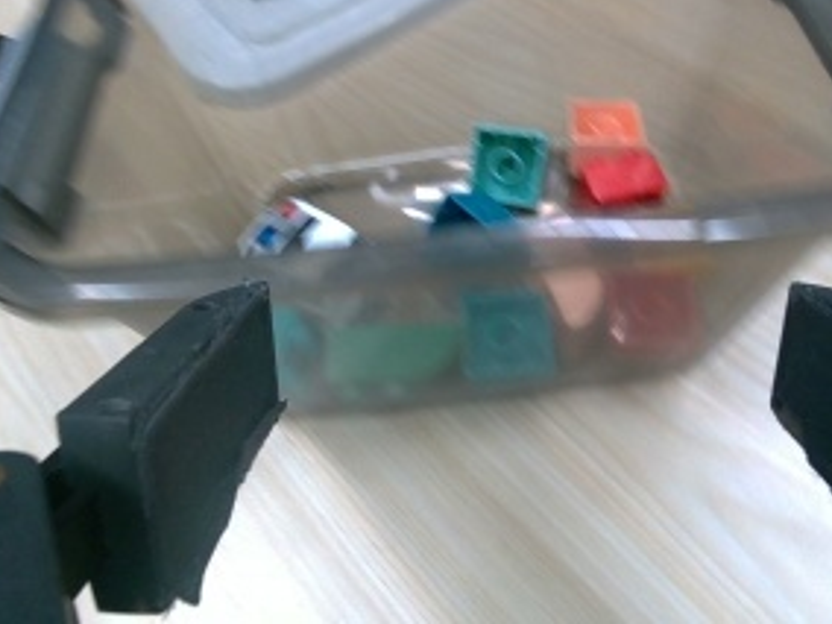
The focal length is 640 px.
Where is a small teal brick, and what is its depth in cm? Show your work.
Position in the image: (508, 147)
Endpoints: (476, 168), (546, 168)
Span in pixels = 546 − 476 = 70 px
Real span ≈ 3.1 cm
Depth = focal length × real span ÷ span in pixels = 640 × 3.1 ÷ 70 = 28.3 cm
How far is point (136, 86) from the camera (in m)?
0.221
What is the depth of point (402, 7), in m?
0.367
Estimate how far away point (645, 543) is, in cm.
22.0
